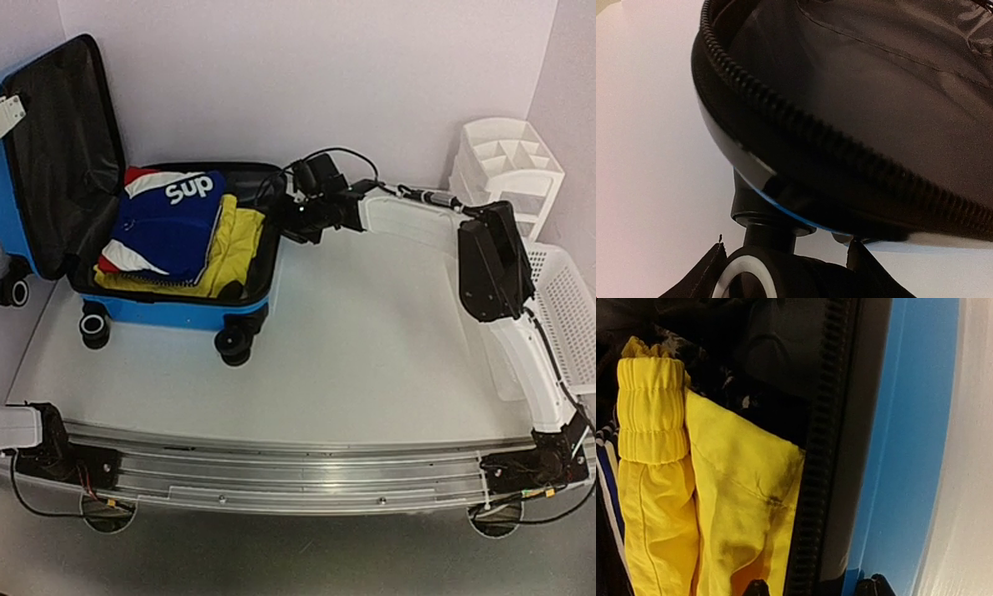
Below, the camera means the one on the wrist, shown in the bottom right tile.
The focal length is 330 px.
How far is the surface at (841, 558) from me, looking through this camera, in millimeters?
Roughly 69 mm from the viewpoint.
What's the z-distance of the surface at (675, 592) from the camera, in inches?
Roughly 6.0 in.
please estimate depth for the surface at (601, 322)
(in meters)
Roughly 0.334 m from the viewpoint.
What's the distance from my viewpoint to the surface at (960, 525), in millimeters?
Somewhere near 149 mm.
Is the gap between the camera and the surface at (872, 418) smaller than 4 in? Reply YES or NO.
YES.
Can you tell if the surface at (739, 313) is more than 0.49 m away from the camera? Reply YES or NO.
NO.
